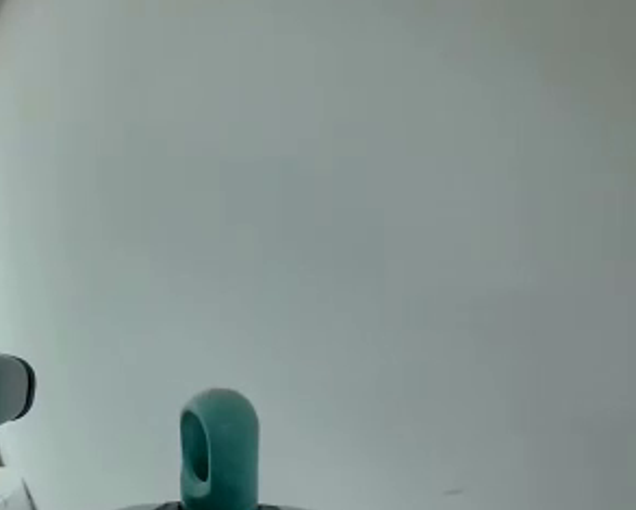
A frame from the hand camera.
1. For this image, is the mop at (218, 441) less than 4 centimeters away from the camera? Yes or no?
No.
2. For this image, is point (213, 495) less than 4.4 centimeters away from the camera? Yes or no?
No.
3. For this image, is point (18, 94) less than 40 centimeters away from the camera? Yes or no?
No.
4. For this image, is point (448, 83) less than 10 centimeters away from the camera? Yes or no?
No.
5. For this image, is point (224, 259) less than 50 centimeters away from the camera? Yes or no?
Yes.
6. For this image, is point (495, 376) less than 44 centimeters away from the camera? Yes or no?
Yes.
